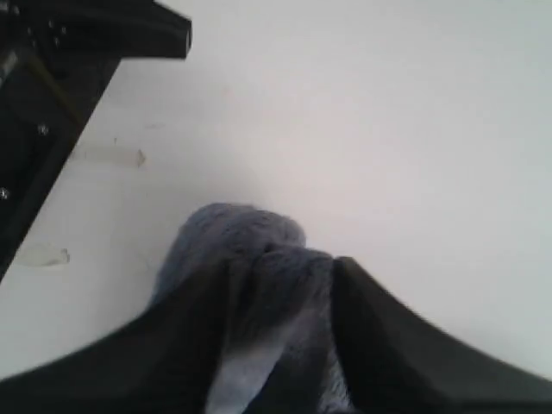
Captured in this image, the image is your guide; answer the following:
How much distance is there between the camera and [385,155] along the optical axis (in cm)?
43.5

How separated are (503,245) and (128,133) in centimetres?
37.0

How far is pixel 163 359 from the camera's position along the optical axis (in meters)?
0.065

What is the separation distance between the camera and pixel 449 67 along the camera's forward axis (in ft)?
1.679

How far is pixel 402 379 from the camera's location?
0.063 meters

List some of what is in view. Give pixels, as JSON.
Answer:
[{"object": "towel", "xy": [250, 241]}]

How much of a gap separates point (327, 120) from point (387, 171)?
8.5 cm

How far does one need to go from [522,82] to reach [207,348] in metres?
0.539

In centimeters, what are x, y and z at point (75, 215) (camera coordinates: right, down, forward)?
(-17.5, 2.2, 37.6)

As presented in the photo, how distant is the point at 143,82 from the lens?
1.511 ft

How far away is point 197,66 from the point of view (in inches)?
18.87

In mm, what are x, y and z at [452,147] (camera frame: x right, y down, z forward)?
(185, -44, 447)

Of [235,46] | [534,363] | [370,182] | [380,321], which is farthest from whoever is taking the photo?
[235,46]

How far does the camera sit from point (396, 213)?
0.399 m

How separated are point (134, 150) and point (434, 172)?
297mm

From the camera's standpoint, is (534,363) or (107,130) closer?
(534,363)

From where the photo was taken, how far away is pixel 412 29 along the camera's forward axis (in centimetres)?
54.4

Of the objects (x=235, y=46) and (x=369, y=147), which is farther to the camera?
(x=235, y=46)
